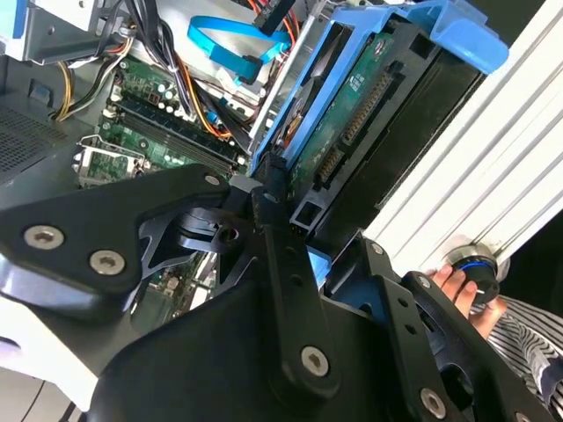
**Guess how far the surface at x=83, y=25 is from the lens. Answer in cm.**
approximately 20.3 cm

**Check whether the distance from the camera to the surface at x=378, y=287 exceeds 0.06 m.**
yes

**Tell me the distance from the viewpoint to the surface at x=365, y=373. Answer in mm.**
approximately 77 mm

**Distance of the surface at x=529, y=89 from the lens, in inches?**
approximately 14.4 in

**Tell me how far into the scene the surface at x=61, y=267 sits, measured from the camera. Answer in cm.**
approximately 6.4 cm

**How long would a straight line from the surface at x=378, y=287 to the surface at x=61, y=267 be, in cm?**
approximately 7.9 cm

